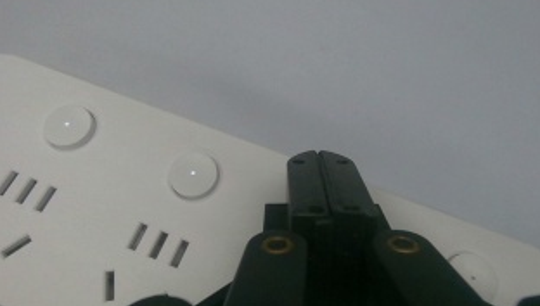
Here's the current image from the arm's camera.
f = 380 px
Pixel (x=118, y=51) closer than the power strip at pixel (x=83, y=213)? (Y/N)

N

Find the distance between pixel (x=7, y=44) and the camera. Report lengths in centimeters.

around 16.4 centimeters

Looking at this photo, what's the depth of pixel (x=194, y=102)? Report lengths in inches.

around 6.2 inches

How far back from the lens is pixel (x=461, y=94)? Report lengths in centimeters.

around 16.5 centimeters

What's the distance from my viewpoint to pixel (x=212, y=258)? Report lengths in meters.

around 0.101 meters

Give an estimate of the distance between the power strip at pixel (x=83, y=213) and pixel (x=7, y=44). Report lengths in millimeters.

around 107 millimeters

